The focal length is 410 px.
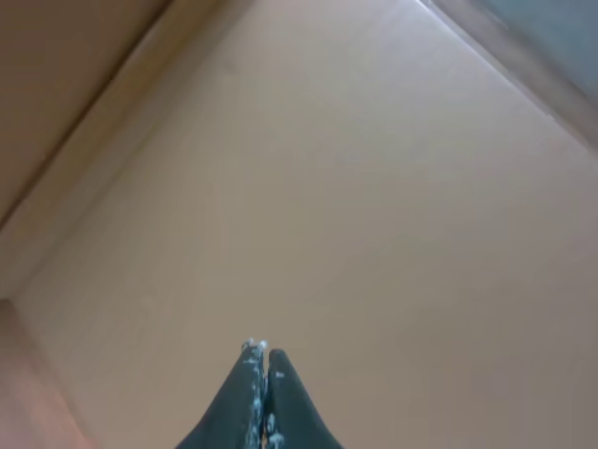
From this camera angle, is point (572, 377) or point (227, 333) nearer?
point (572, 377)

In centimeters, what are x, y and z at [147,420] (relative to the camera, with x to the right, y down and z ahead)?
(-22.4, 29.1, 57.9)

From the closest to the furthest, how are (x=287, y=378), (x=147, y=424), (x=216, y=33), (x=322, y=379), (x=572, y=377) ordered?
(x=287, y=378) < (x=572, y=377) < (x=322, y=379) < (x=216, y=33) < (x=147, y=424)

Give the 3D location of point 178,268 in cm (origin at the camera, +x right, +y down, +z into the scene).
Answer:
(-17.1, 6.3, 56.3)

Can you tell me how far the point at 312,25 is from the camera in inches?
19.84

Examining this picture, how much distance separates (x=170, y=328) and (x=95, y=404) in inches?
7.66

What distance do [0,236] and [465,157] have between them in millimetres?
618

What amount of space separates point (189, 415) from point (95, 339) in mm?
195

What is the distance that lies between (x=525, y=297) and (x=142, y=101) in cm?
52.6

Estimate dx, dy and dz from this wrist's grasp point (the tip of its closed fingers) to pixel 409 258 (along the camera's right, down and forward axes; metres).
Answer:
(0.132, 0.005, 0.375)

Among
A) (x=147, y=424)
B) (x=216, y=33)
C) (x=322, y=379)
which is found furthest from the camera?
(x=147, y=424)

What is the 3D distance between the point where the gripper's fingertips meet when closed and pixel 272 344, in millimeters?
442

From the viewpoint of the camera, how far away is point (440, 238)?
0.461m

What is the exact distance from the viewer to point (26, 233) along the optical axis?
1.882ft

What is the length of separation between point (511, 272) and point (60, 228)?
62.8cm

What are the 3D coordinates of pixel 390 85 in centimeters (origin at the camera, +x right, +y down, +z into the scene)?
(10.5, -16.1, 47.7)

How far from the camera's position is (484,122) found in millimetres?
451

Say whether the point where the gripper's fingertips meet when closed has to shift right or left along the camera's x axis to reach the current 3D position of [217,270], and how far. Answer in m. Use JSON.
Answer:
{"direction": "left", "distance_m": 0.104}

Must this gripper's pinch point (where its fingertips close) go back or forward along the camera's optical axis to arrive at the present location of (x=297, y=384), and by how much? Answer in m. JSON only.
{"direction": "back", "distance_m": 0.023}

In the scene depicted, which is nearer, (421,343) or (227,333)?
(421,343)

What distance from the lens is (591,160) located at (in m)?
0.425

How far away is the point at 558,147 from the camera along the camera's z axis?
432 mm

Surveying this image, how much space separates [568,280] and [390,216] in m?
0.187

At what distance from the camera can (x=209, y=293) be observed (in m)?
0.547

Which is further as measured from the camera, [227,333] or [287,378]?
[227,333]

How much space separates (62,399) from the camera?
62.4cm

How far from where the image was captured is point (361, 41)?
48.6cm
